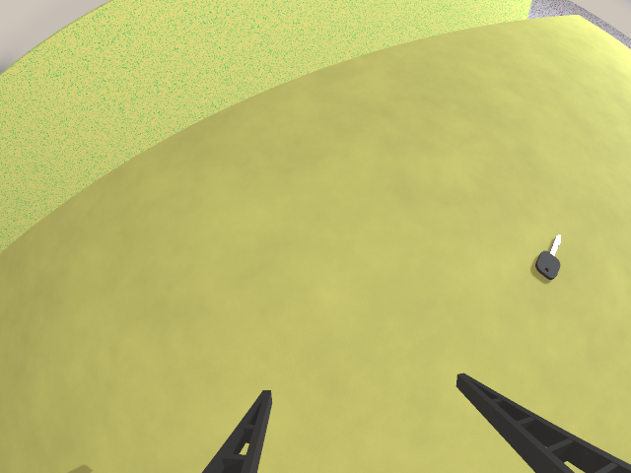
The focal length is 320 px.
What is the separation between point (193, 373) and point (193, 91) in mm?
449

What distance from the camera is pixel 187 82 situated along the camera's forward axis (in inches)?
18.09

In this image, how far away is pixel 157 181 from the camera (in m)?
0.31

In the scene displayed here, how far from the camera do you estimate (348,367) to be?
0.21 meters

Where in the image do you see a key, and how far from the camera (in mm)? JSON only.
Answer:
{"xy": [549, 261], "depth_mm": 223}

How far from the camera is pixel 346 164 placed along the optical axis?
297 millimetres

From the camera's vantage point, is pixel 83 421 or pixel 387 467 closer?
pixel 387 467

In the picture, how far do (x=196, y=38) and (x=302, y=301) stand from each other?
0.43 metres

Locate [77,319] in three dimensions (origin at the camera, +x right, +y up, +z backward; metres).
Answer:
(-0.222, -0.078, -0.239)

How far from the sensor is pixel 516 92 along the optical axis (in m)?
0.34

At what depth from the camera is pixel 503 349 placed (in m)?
0.20

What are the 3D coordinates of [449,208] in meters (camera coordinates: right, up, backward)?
(0.115, 0.024, -0.262)

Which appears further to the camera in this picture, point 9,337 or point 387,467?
point 9,337

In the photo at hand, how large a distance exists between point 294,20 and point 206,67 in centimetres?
16.9

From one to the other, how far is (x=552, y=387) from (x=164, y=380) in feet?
0.95

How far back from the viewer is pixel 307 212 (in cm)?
27.3

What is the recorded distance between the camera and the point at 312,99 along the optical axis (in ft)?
1.16

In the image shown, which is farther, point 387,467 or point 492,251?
point 492,251
